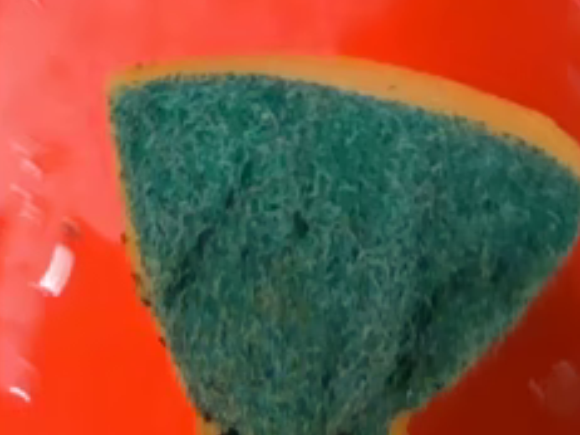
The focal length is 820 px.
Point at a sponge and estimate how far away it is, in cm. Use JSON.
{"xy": [355, 199], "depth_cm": 8.8}
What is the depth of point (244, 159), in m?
0.090
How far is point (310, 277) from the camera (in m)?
0.087
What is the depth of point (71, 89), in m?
0.207
